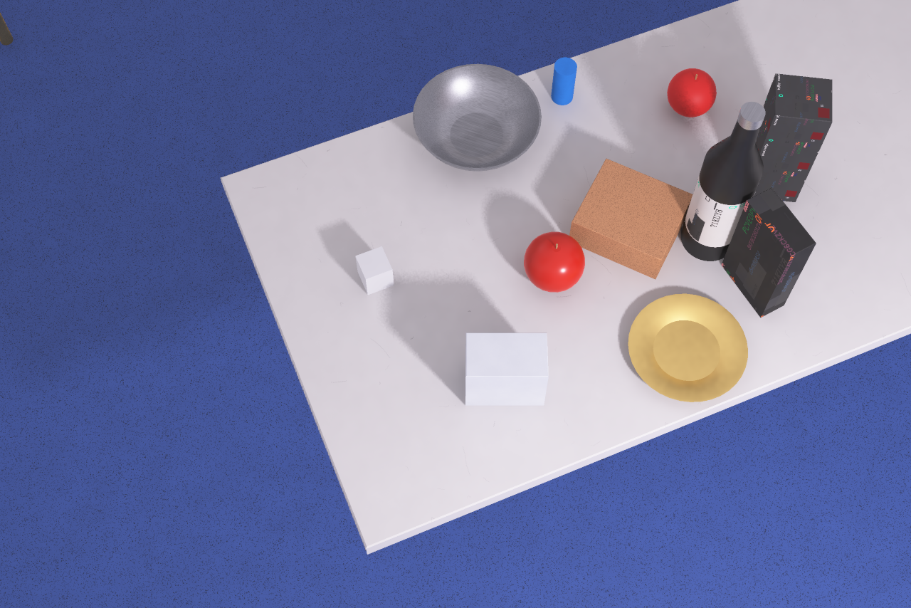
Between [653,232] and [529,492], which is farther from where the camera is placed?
[529,492]

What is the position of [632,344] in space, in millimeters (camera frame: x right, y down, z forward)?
(237, 54, 1655)

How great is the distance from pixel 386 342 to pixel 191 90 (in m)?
1.226

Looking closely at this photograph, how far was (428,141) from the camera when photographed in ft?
5.869

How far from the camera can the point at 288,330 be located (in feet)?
5.514

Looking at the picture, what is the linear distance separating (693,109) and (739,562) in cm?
86.2

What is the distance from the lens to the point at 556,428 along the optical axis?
1616 millimetres

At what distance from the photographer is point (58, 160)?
2.594m

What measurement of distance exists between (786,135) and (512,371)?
48.7cm

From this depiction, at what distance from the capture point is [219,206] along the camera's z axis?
2.542 m

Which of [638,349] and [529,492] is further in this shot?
[529,492]

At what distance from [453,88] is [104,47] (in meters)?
1.211

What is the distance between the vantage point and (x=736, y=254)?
1666mm

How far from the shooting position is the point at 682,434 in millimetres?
2313

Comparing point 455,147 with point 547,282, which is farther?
point 455,147

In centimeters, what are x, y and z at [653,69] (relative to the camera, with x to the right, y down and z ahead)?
(30.2, -35.7, 188.0)

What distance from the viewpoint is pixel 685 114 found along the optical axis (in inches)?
71.38
